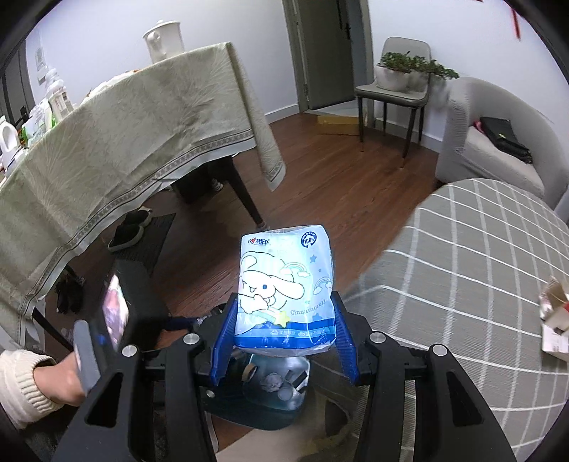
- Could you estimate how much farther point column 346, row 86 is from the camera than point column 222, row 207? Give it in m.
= 1.038
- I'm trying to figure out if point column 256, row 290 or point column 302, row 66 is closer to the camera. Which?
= point column 256, row 290
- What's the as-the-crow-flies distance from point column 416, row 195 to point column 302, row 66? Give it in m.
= 1.782
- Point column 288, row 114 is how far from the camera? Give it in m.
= 1.976
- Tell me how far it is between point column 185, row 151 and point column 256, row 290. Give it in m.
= 0.453
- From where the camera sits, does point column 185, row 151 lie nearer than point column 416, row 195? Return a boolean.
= true
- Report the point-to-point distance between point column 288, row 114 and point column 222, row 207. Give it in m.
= 1.471
